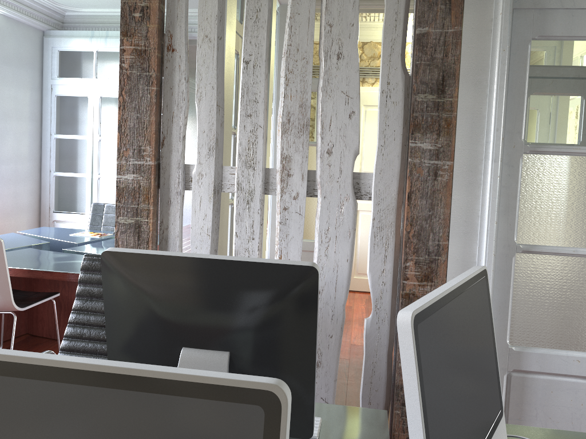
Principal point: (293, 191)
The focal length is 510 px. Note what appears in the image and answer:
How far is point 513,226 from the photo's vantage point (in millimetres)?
2088

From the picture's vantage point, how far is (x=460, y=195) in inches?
81.4

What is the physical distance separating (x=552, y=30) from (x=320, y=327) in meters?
1.56

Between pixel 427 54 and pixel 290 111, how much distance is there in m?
0.61

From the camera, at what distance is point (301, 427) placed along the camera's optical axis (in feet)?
3.71

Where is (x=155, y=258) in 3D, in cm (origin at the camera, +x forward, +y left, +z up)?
(110, 30, -15)

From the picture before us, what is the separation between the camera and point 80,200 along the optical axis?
6.17m

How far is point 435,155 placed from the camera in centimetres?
207

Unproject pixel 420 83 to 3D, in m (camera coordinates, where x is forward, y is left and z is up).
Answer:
(2.07, -0.52, 0.44)

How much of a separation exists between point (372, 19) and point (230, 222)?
330cm

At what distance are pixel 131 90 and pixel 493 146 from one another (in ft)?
5.11

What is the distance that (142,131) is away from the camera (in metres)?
2.25

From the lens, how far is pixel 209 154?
7.40 feet

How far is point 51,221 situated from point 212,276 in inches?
214

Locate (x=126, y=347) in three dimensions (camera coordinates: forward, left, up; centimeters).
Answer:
(115, 38, -35)

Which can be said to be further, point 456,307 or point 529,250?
point 529,250

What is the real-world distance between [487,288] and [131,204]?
1643 mm

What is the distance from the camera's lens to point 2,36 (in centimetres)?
512

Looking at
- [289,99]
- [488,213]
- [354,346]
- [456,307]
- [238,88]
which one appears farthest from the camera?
[354,346]

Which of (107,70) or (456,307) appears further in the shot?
(107,70)

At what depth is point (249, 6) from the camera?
7.20 feet

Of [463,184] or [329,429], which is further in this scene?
[463,184]

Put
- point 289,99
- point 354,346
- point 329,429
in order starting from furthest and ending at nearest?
point 354,346 → point 289,99 → point 329,429
